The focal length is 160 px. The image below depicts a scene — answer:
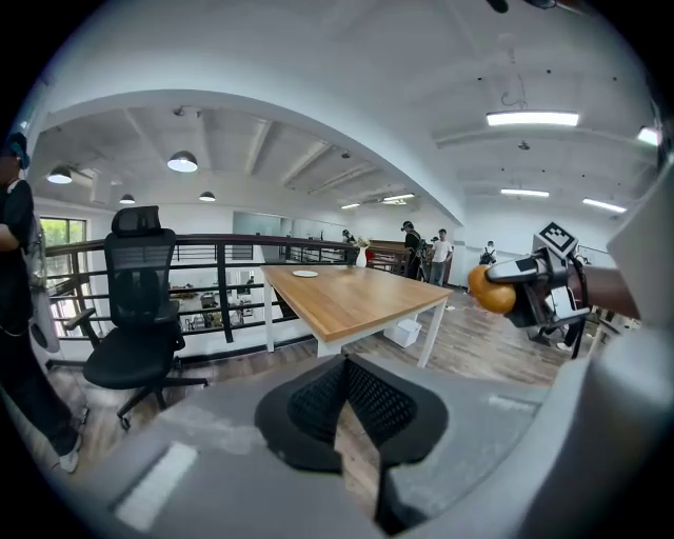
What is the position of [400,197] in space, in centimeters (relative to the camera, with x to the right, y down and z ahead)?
(212.5, -258.9, 504.7)

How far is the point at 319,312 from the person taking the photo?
51.6cm

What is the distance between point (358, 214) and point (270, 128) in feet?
16.686

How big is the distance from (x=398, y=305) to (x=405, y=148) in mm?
2758

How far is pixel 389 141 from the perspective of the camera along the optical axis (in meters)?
1.877

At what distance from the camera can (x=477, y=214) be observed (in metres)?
4.057

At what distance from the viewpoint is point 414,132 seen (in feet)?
7.287

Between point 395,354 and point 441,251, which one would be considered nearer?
point 395,354

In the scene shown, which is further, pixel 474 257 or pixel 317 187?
pixel 317 187

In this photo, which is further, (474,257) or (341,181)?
(341,181)

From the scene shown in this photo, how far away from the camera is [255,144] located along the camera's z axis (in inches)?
141.89

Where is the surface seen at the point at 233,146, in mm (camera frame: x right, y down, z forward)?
(-3188, -3771, 3543)

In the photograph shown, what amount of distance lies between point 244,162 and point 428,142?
18.981 feet

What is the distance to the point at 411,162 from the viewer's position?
2249mm

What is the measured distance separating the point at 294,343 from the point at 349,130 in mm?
2424

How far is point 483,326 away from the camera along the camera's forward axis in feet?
6.957

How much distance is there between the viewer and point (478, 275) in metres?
0.210

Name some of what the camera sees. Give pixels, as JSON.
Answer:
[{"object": "food", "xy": [491, 291]}]
